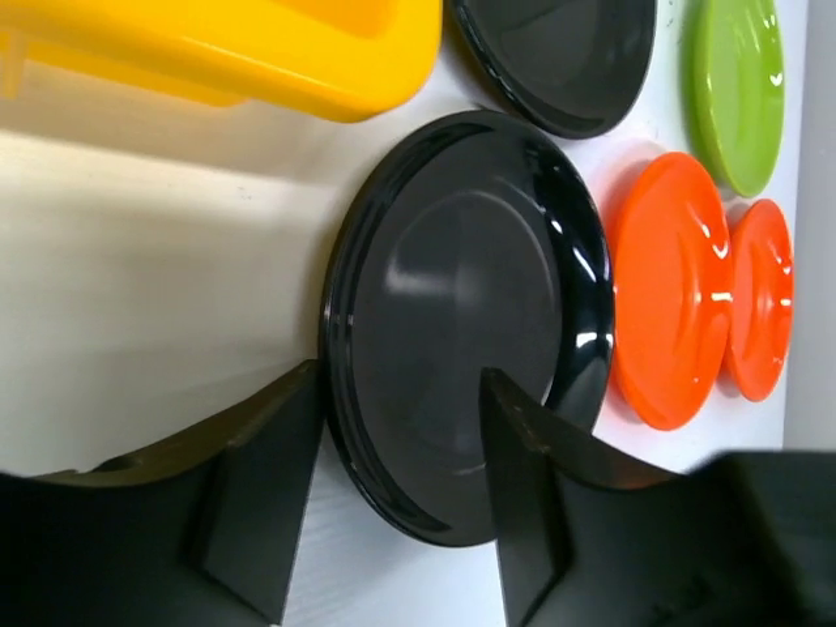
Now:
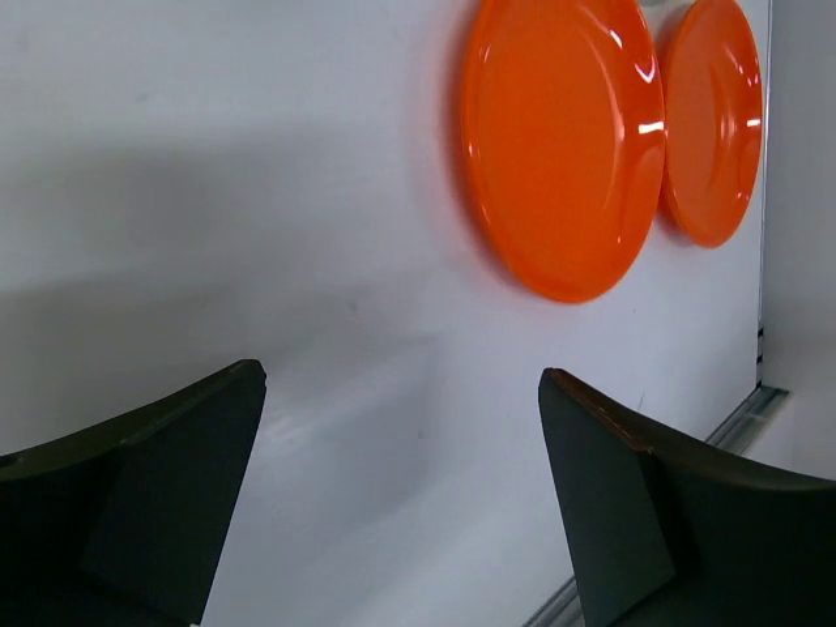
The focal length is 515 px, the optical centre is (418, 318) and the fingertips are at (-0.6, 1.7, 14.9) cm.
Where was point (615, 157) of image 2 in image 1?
[693, 315]
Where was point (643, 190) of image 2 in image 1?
[713, 344]
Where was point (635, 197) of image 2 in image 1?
[707, 349]
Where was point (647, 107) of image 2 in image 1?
[718, 280]
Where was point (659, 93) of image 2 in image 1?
[729, 269]
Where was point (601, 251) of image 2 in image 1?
[680, 388]
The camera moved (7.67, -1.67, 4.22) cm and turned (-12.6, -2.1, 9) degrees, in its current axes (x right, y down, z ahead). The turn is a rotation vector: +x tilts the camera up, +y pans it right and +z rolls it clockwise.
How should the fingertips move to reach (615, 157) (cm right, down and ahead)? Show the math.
Match in image 1: (693, 315)
Lens distortion: small
Without the rotation = (693, 315) rotated by (12.6, 2.1, -9) degrees = (715, 151)
Parallax in x = 715 - 615 = 100 px
Pixels from centre = 715 - 418 = 297 px
Depth = (focal length * move right - pixels from centre * move ahead) / parallax = (515 * 7.67 - 297 * 4.22) / 100 = (3950.05 - 1253.34) / 100 = 2696.71 / 100 = 27.0 cm
Right of the camera ~ 10.5 cm
Down from the camera ~ -8.5 cm
Offset = (right, down, depth) - fingertips = (10.5, -8.5, 27.0) - (-0.6, 1.7, 14.9) = (11.1, -10.2, 12.1) cm
Between the fingers? no
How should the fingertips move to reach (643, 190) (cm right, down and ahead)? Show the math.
Match in image 1: (713, 344)
Lens distortion: small
Without the rotation = (713, 344) rotated by (12.6, 2.1, -9) degrees = (737, 179)
Parallax in x = 737 - 643 = 94 px
Pixels from centre = 737 - 418 = 319 px
Depth = (focal length * move right - pixels from centre * move ahead) / parallax = (515 * 7.67 - 319 * 4.22) / 94 = (3950.05 - 1346.18) / 94 = 2603.87 / 94 = 27.7 cm
Right of the camera ~ 12.2 cm
Down from the camera ~ -7.0 cm
Offset = (right, down, depth) - fingertips = (12.2, -7.0, 27.7) - (-0.6, 1.7, 14.9) = (12.8, -8.7, 12.8) cm
Between the fingers? no
